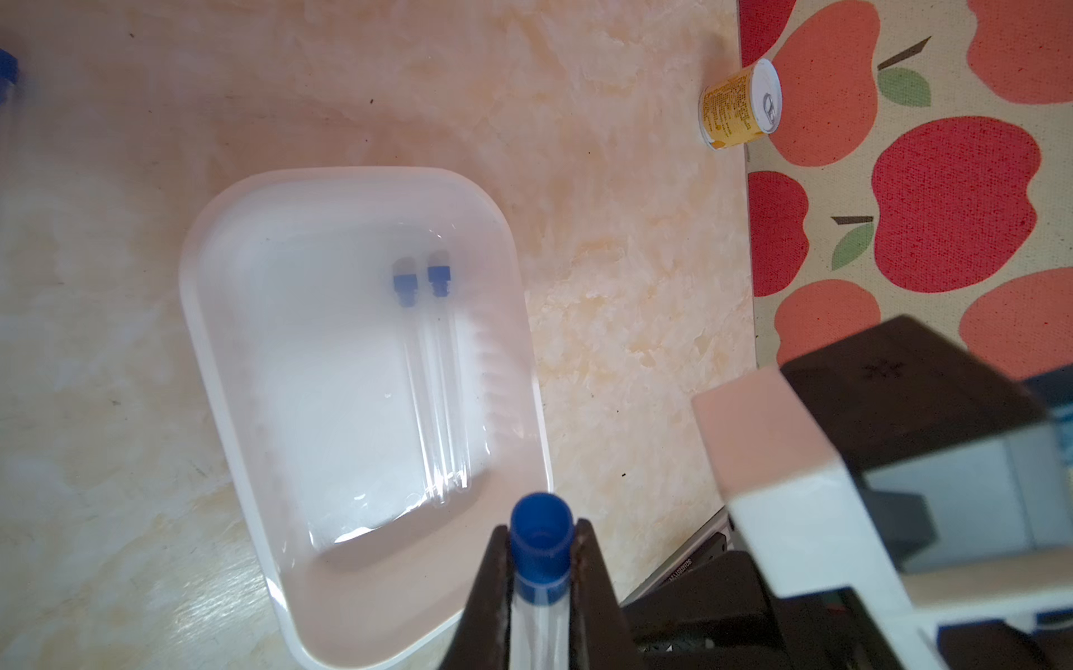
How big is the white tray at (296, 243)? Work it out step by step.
Real size ≈ 25.2 cm
Opposite edges: (317, 168), (447, 625)
Size in pixels = √((447 − 317)² + (625 − 168)²) = 475 px
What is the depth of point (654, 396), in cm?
43.4
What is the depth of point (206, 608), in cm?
20.9
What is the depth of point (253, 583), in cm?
22.1
